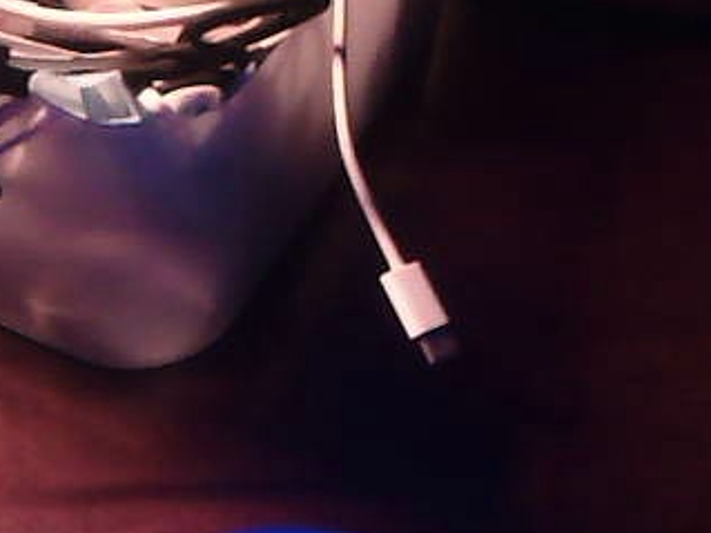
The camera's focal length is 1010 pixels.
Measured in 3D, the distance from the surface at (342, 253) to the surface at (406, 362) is 4.3cm.
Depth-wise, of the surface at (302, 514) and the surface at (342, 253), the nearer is the surface at (302, 514).
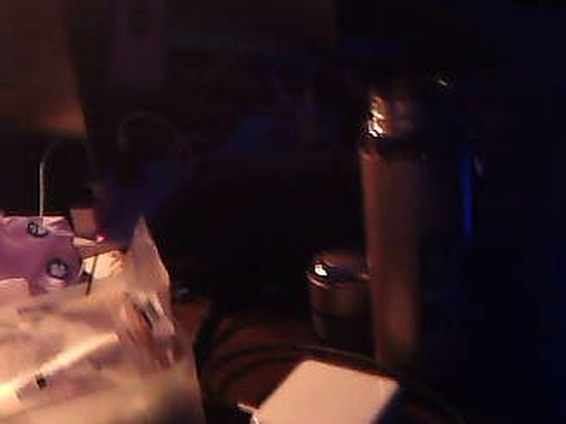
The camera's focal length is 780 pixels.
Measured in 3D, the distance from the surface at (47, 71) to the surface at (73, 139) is 7.2cm.
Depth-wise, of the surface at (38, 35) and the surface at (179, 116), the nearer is the surface at (38, 35).
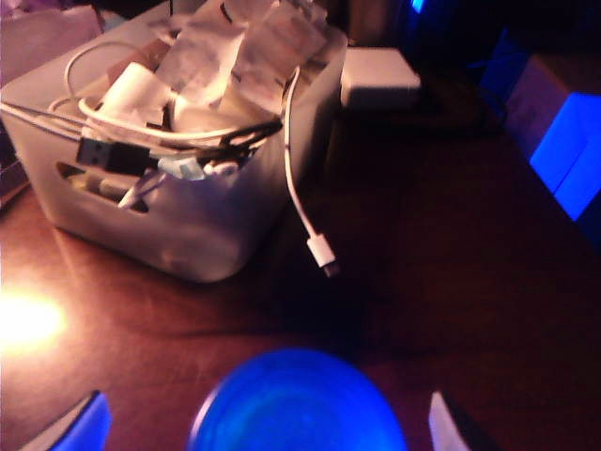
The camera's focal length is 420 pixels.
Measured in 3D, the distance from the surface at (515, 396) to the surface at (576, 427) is 3.4cm.
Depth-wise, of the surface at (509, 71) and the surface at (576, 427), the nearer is the surface at (576, 427).
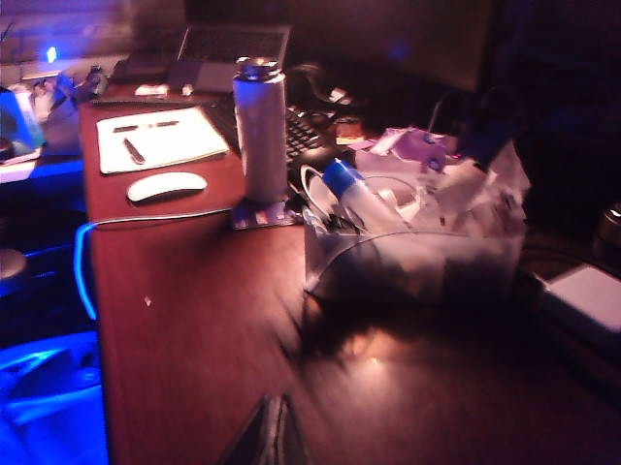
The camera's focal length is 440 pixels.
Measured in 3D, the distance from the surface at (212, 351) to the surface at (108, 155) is 55.4cm.
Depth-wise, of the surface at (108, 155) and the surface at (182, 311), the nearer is the surface at (182, 311).
